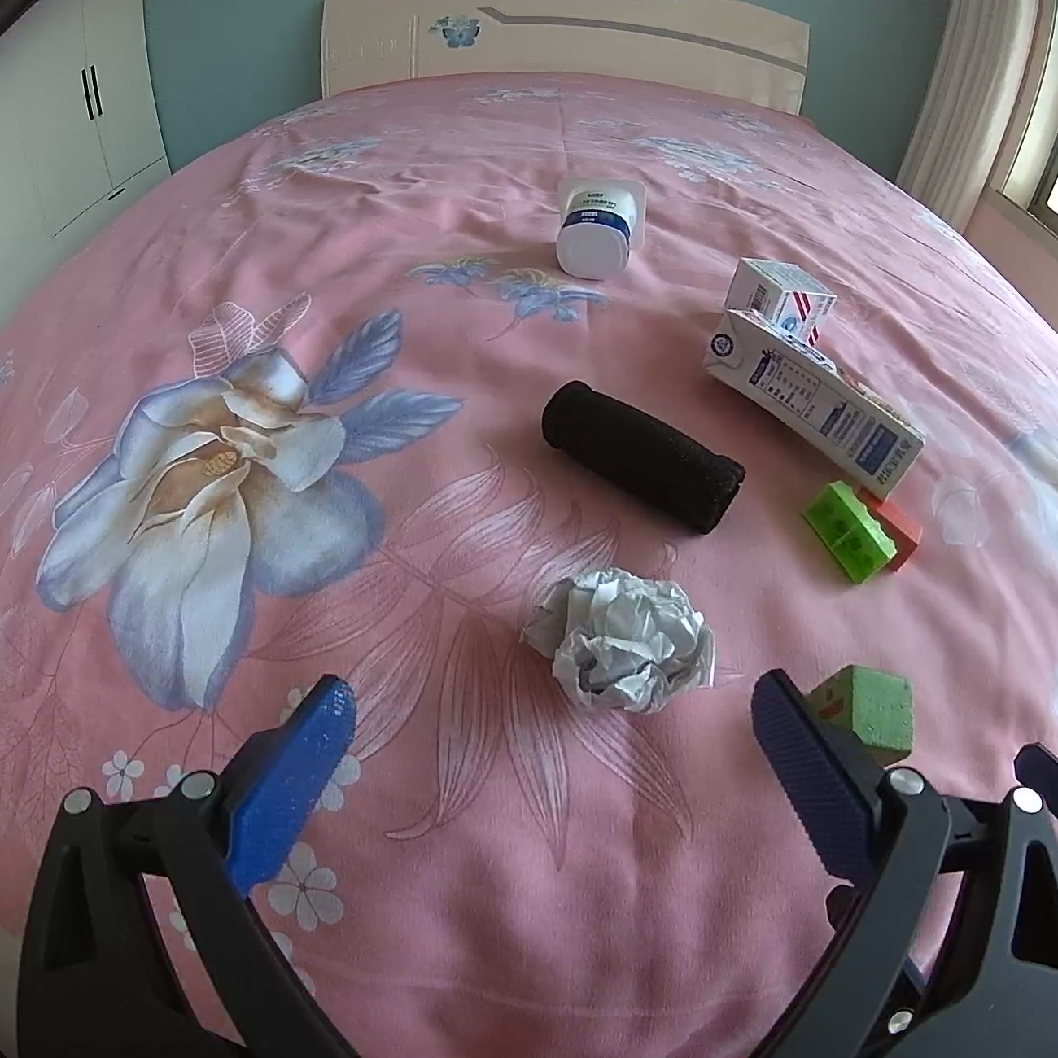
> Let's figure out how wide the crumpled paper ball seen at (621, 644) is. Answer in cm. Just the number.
4.6
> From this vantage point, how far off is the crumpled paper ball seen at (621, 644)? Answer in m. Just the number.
0.138
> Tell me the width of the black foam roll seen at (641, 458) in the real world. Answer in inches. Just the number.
1.3
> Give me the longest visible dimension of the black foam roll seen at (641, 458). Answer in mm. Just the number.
87
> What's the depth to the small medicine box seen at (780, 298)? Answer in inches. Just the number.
9.7
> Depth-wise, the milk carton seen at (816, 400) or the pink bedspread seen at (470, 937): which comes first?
pink bedspread
